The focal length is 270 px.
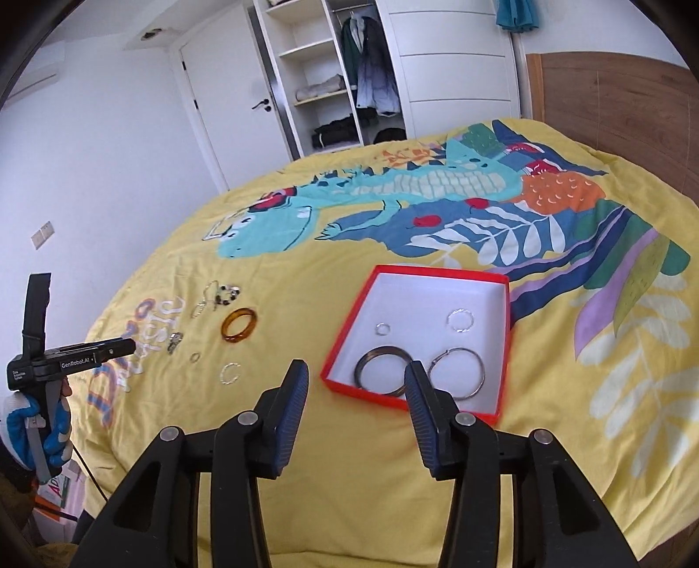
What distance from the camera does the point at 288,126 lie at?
187.5 cm

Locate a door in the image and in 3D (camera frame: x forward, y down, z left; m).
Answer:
(227, 109), at (1.786, -1.502, 1.039)

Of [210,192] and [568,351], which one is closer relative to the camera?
[568,351]

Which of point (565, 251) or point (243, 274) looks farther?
point (243, 274)

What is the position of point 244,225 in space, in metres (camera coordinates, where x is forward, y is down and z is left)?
(0.816, -0.190, 0.339)

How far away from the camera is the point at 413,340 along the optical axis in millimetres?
347

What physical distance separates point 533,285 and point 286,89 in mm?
1667

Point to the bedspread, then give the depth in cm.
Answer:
(280, 306), 46.8 cm

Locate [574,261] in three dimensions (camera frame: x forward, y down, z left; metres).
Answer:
(0.337, -0.044, -0.374)

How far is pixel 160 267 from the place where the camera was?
0.791m

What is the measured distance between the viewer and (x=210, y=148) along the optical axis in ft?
6.908

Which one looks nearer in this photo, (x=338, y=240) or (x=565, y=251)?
(x=565, y=251)

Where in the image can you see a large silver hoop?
[458,379]

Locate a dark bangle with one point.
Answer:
[382, 370]

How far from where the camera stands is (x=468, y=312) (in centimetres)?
35.3

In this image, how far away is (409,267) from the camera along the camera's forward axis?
40.2 cm

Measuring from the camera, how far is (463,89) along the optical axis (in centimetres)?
115.8

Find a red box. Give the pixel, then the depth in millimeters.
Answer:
(343,336), 349 millimeters

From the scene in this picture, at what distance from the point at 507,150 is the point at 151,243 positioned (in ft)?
7.340

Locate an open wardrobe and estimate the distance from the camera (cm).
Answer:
(341, 87), 135.6 cm

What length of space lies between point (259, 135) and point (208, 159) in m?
0.686

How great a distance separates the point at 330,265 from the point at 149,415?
0.441 metres

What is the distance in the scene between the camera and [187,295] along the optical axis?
1.938 ft
